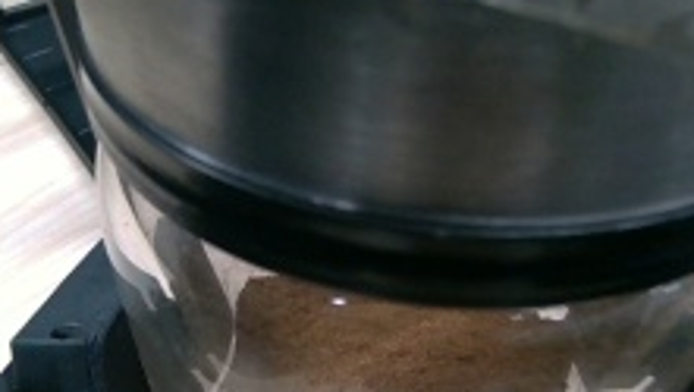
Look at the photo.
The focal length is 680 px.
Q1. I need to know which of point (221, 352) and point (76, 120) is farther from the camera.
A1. point (76, 120)

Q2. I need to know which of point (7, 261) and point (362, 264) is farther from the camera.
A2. point (7, 261)

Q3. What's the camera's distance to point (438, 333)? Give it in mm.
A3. roughly 56 mm

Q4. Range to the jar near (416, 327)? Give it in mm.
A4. roughly 56 mm

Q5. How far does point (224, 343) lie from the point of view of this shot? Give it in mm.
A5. roughly 64 mm

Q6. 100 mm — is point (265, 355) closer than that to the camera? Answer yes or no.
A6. yes

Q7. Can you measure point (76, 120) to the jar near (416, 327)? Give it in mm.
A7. roughly 304 mm

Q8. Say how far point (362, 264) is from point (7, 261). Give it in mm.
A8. roughly 257 mm

